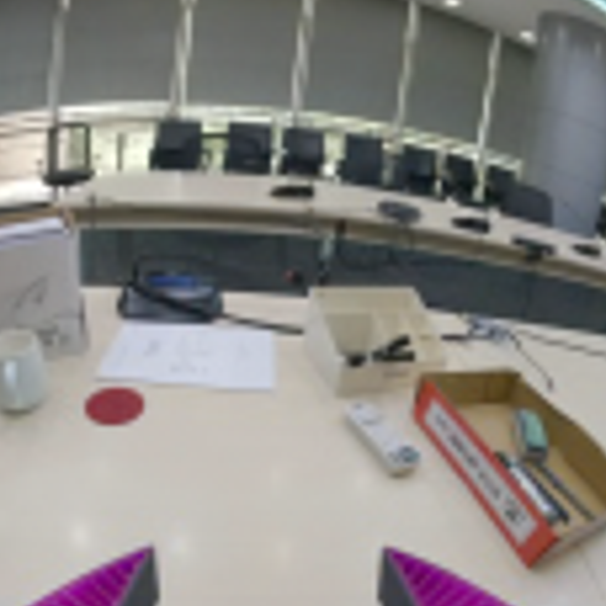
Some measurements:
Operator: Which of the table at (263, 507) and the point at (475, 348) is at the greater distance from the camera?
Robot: point at (475, 348)
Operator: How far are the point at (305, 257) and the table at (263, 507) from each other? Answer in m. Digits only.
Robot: 3.30
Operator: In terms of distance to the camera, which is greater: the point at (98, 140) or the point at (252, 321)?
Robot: point at (98, 140)
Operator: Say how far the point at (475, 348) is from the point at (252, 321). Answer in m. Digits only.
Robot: 0.49
